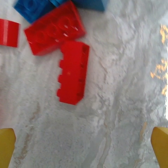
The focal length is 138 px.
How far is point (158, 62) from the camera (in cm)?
14.2
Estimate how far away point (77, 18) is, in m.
0.14
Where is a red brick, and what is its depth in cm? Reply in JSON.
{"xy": [73, 73], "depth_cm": 13.8}
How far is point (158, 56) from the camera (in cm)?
14.1
